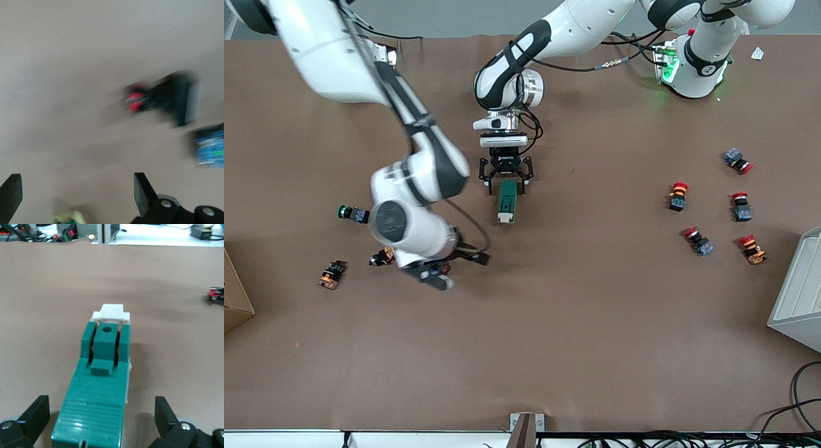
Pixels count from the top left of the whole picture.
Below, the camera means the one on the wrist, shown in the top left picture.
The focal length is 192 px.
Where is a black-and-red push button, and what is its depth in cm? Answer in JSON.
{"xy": [163, 98], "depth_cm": 18.6}
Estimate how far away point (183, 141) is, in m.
0.221
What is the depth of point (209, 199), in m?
0.243
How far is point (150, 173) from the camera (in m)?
0.243
